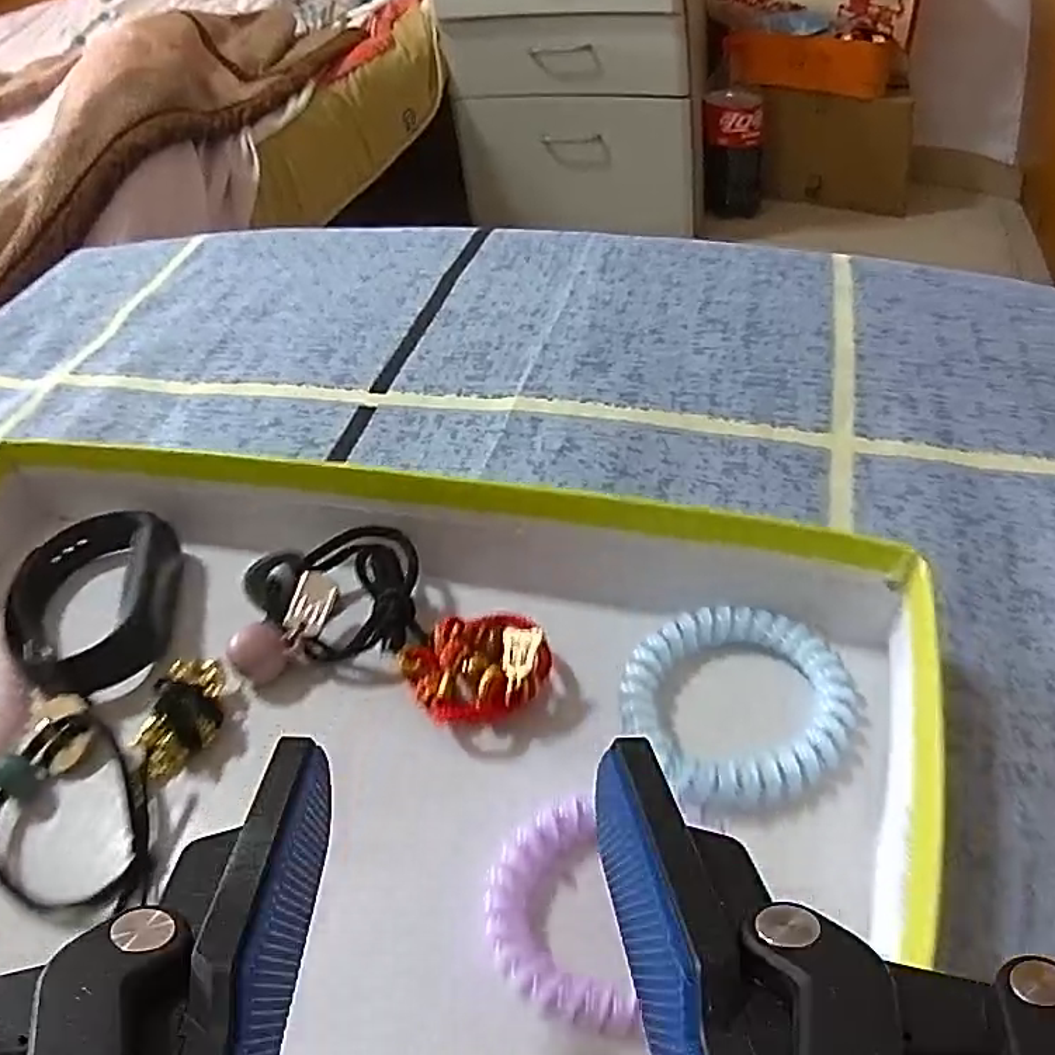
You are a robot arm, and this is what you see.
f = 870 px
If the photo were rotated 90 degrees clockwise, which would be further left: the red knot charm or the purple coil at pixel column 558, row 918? the purple coil
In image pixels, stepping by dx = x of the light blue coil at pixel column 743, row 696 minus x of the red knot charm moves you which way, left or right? right
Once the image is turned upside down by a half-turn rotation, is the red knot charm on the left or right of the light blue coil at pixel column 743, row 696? right
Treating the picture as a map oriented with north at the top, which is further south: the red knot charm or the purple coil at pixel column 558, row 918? the purple coil
